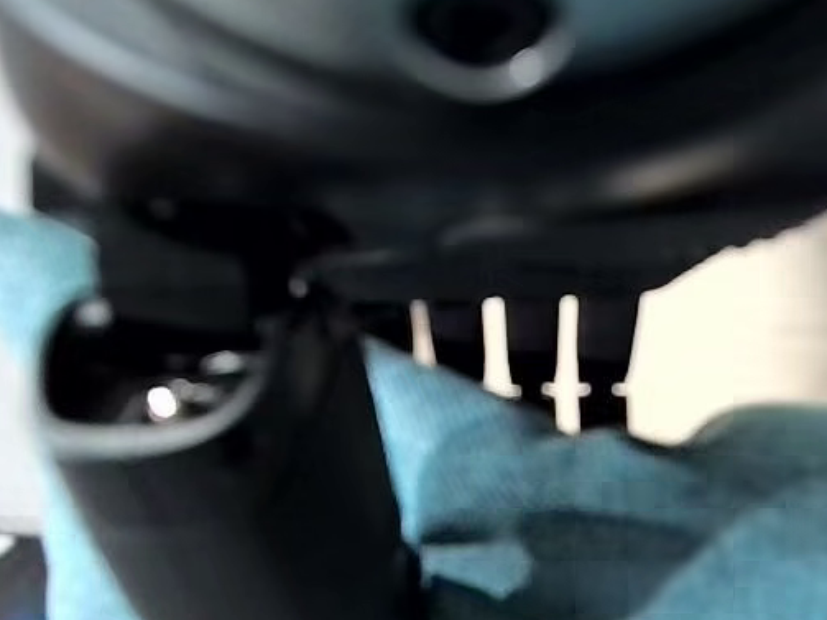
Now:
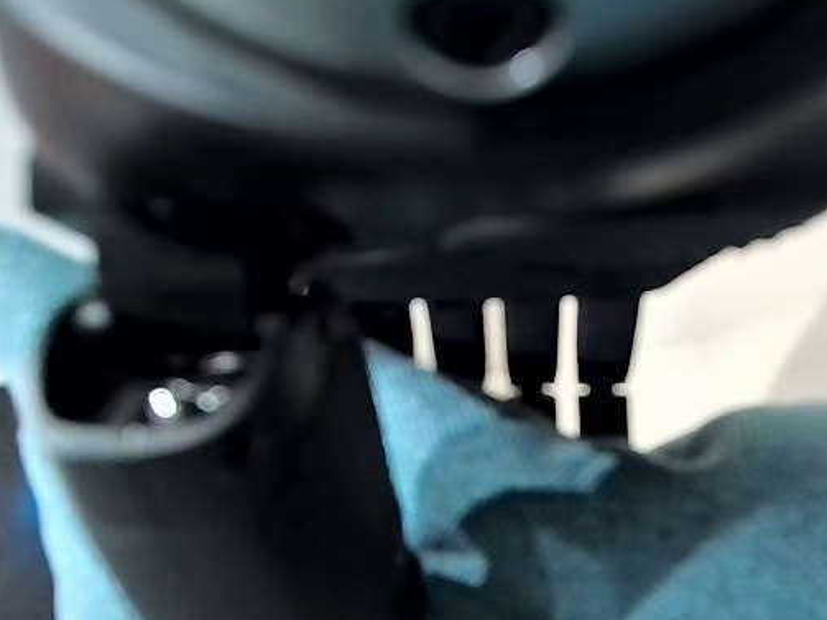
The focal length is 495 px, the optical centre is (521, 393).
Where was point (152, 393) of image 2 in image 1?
moved
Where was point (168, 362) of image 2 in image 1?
on the gripper
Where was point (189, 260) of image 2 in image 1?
on the gripper
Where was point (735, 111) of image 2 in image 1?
on the gripper
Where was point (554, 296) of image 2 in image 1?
on the gripper
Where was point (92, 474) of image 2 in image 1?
on the gripper
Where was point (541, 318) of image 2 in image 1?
on the gripper
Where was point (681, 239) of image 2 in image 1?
on the gripper
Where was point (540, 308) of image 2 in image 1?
on the gripper
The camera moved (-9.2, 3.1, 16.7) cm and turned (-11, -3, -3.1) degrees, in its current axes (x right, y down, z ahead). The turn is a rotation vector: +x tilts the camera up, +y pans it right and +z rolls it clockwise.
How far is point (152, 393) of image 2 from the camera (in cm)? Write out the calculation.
In image 1: it moved, so can't triangulate
Estimated depth ≈ 7.3 cm
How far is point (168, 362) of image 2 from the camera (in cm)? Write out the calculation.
In image 1: it moves with the camera, so can't triangulate
Estimated depth ≈ 7.4 cm
